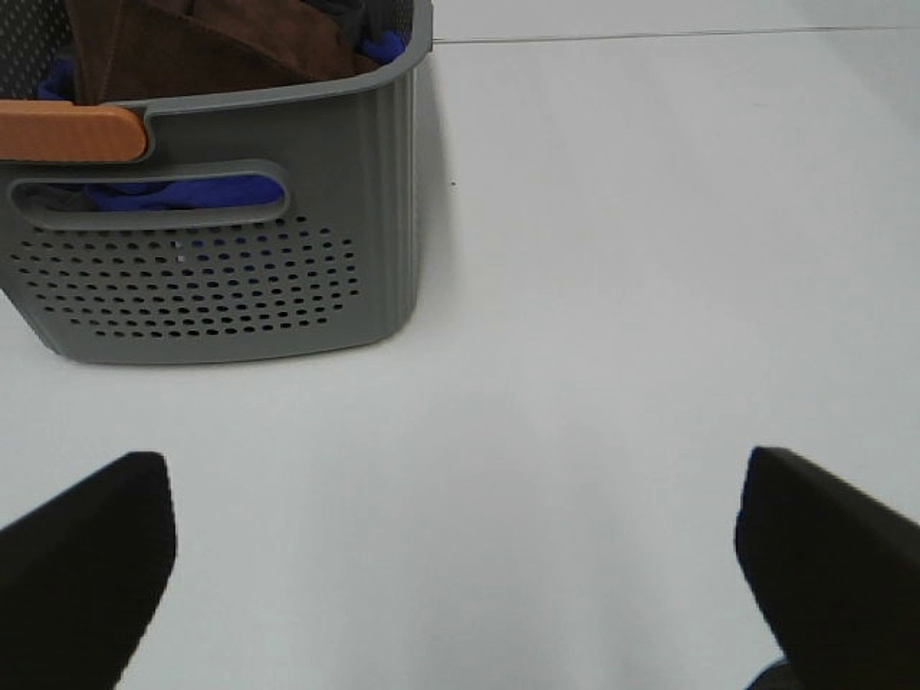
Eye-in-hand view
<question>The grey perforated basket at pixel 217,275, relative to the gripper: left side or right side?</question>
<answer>Left.</answer>
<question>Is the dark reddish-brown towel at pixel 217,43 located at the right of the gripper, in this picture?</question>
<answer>No.</answer>
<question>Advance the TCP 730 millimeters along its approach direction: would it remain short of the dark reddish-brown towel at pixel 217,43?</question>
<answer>No.</answer>
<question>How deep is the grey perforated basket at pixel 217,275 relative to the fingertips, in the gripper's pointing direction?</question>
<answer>9.9 inches.</answer>
